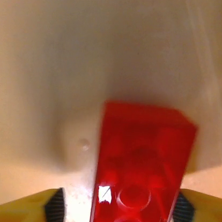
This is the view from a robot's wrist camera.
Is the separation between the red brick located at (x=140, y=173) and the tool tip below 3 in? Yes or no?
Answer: Yes
